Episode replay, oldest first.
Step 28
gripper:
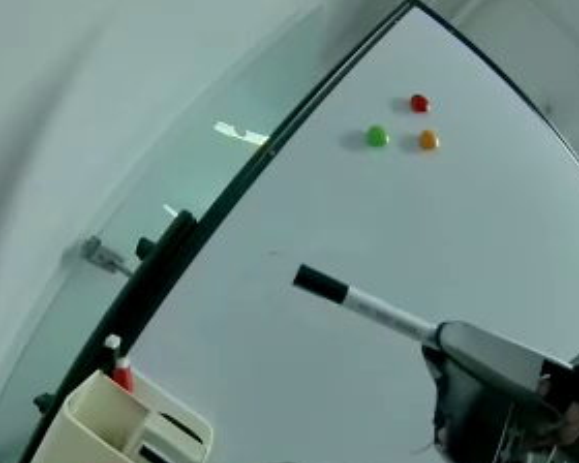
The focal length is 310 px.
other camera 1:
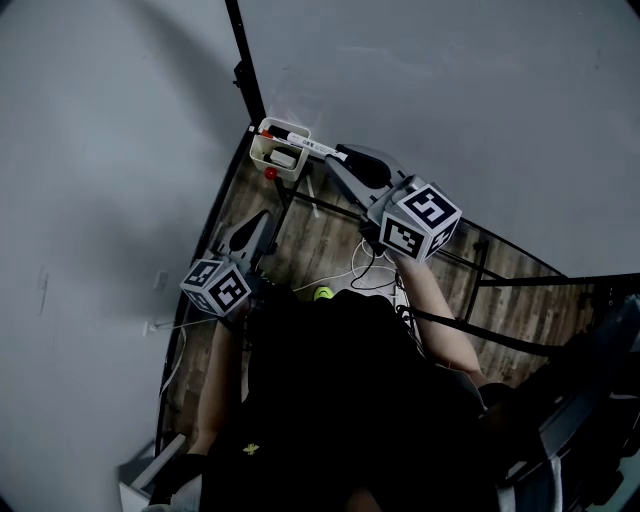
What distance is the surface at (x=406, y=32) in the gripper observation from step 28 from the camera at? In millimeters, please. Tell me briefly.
Close to 487 mm.
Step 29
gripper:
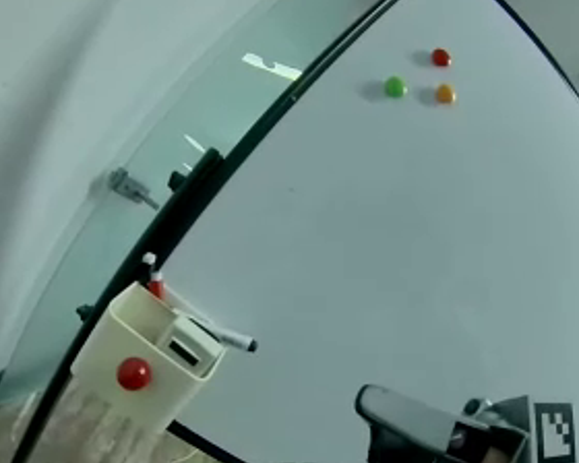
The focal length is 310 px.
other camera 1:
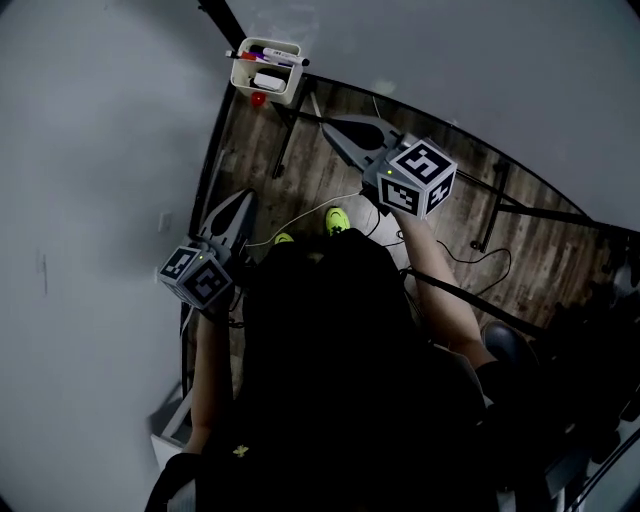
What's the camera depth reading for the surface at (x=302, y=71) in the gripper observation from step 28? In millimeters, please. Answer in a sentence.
Its depth is about 1549 mm.
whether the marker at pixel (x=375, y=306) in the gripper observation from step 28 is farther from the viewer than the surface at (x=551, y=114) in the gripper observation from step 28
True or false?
False
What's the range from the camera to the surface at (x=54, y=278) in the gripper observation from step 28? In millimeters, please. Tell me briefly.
Around 813 mm.
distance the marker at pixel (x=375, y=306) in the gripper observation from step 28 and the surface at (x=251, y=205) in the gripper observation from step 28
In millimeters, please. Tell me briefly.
Straight line: 189 mm.
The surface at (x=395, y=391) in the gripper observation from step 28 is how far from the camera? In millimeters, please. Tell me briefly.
Around 316 mm.
